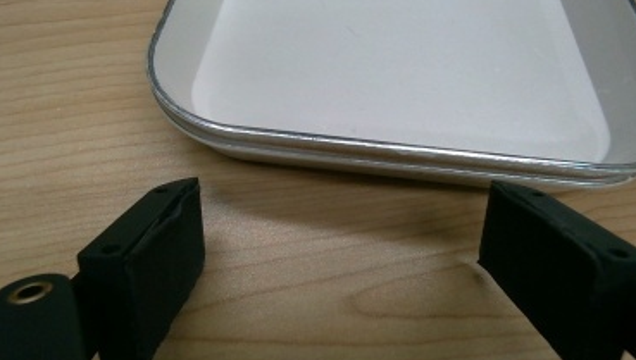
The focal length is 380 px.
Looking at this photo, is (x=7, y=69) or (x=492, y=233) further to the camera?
(x=7, y=69)

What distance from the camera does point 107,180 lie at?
0.372 ft

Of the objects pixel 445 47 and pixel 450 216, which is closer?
pixel 450 216

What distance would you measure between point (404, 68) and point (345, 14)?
34mm

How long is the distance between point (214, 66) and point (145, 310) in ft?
0.300

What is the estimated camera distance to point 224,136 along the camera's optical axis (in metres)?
0.100

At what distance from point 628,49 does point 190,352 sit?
0.534 feet

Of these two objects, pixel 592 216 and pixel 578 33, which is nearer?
pixel 592 216

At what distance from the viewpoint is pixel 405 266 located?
10.6cm

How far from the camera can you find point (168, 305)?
0.237ft

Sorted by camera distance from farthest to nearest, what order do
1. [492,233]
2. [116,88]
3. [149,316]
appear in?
1. [116,88]
2. [492,233]
3. [149,316]

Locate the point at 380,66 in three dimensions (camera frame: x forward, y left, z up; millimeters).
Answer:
(135, -22, 41)

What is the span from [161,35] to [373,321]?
101 mm

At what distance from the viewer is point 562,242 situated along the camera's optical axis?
0.224ft

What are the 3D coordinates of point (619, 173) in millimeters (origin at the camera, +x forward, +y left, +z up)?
(95, -75, 2)

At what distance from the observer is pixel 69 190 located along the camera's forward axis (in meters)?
0.111

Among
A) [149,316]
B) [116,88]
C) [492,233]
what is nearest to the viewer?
[149,316]

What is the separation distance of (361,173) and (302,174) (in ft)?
0.060

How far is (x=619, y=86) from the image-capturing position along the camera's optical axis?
126mm

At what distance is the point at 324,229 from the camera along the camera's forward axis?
0.110 m

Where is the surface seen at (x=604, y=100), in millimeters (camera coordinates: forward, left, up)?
(129, -97, 27)

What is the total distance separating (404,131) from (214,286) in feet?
0.245

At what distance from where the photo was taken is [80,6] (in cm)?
15.1
